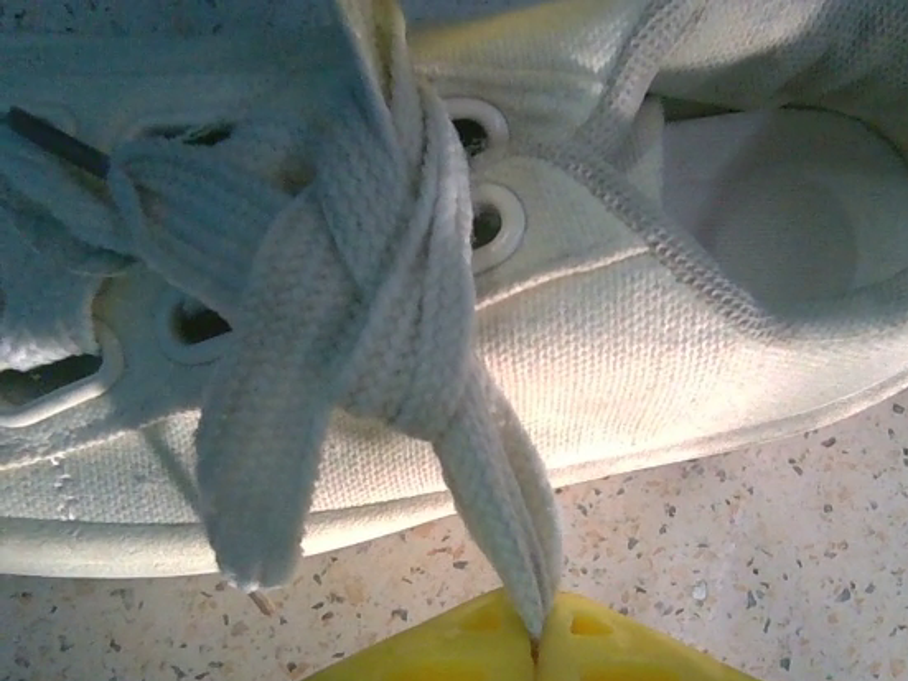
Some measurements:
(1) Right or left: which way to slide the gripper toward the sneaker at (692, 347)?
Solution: right
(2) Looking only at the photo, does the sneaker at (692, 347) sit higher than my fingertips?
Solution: yes
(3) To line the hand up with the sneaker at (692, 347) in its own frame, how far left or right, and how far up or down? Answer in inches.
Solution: 0.8 inches right; 1.6 inches up
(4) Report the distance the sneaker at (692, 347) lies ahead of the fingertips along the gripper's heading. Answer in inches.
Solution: 0.4 inches
